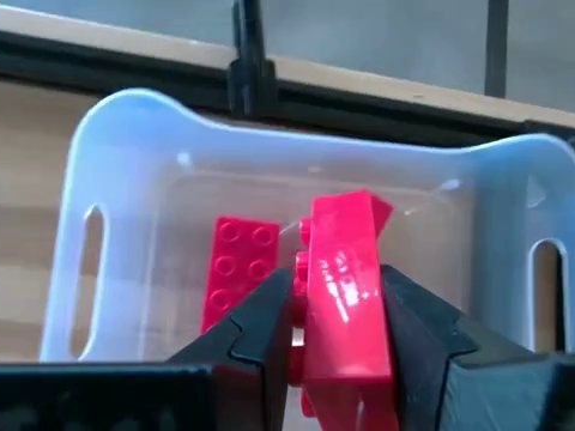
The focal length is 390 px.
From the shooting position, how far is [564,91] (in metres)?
1.19

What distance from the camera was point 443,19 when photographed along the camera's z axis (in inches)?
46.76

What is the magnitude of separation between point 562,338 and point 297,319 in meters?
0.20

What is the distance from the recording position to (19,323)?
20.0cm

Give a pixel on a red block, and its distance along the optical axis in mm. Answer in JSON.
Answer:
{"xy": [343, 278], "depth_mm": 95}

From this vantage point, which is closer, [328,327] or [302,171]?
[328,327]

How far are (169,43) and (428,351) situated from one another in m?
0.22

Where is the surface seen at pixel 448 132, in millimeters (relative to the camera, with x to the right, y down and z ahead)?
(91, -47, 216)

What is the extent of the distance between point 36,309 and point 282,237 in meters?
0.13

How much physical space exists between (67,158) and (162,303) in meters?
0.10

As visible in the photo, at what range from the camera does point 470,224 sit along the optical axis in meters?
0.23

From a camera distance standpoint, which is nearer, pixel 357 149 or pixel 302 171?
pixel 357 149

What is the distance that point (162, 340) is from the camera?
8.17 inches

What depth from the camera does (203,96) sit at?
214 millimetres

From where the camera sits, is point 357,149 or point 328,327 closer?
point 328,327

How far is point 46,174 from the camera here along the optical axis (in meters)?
0.21

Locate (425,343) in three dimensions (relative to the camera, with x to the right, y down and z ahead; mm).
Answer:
(24, 22, 67)

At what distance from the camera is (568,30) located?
1227 mm
